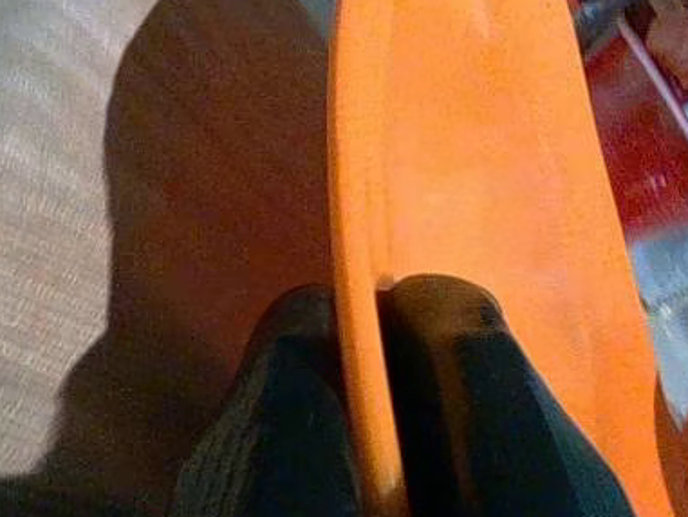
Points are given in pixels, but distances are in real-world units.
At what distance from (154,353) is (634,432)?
17.7cm

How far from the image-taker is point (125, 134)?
122 millimetres

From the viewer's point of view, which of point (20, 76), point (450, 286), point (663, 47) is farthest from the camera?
point (663, 47)

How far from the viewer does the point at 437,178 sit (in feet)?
0.537

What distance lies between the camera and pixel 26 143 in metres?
0.103

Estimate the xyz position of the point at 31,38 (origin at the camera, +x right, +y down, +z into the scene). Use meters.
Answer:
(-0.051, -0.036, 0.116)

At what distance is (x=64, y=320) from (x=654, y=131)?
1.163 feet

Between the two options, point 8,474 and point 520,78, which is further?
point 520,78

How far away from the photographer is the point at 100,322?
9.8 centimetres

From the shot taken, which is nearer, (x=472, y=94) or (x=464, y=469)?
(x=464, y=469)

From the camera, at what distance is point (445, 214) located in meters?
0.163

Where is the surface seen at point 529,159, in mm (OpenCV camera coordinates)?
(51, -27, 204)

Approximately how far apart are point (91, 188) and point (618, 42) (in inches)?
14.24

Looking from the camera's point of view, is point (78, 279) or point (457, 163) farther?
point (457, 163)

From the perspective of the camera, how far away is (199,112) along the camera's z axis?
14.7 cm

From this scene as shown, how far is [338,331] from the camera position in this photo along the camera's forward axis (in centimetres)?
7.5

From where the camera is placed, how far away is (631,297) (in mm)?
236

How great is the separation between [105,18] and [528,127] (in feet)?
0.388

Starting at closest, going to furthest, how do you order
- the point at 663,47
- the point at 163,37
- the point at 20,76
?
the point at 20,76, the point at 163,37, the point at 663,47

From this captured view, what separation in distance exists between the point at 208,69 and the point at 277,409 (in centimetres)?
11.0

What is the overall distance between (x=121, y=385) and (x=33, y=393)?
13 mm

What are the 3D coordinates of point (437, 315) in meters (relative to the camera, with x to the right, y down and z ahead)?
(0.010, 0.006, 0.078)

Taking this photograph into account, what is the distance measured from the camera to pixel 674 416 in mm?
253
